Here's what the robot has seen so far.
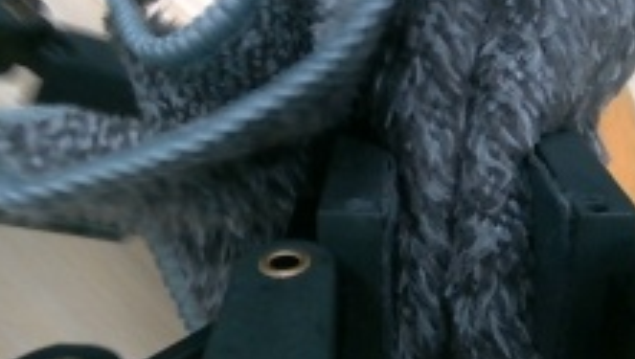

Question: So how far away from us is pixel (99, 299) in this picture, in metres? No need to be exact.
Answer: roughly 0.21 meters

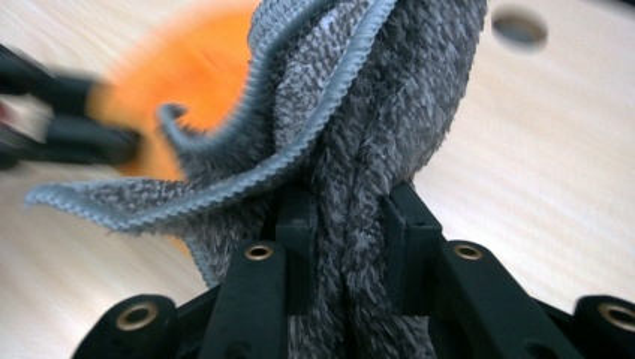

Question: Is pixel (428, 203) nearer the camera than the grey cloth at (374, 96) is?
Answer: no

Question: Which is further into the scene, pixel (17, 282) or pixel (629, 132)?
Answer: pixel (629, 132)

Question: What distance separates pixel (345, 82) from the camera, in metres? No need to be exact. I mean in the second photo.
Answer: roughly 0.08 meters

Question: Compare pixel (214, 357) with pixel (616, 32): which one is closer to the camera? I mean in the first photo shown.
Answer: pixel (214, 357)

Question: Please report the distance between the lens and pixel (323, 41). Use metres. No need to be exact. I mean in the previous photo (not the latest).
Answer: roughly 0.08 meters

